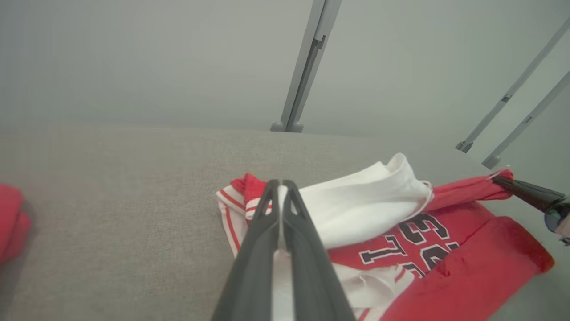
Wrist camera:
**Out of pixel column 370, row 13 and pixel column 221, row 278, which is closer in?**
Pixel column 221, row 278

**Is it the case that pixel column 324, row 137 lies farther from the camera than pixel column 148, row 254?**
Yes

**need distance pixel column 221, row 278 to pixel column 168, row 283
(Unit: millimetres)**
~39 mm

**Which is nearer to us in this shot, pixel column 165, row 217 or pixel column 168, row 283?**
Pixel column 168, row 283

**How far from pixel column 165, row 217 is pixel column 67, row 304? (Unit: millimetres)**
~86 mm

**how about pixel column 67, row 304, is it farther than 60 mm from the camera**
Yes

